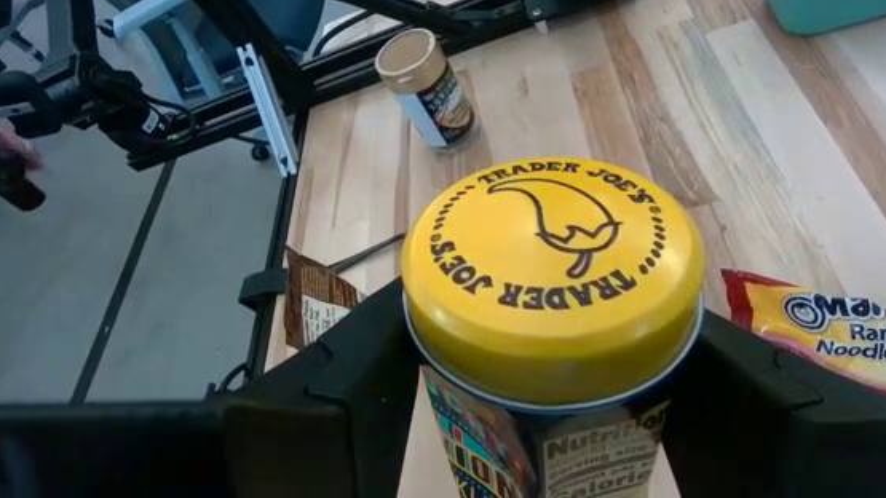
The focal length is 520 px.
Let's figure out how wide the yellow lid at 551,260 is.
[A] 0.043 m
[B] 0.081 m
[A] 0.043 m
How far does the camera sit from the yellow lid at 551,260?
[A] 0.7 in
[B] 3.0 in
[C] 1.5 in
[B] 3.0 in
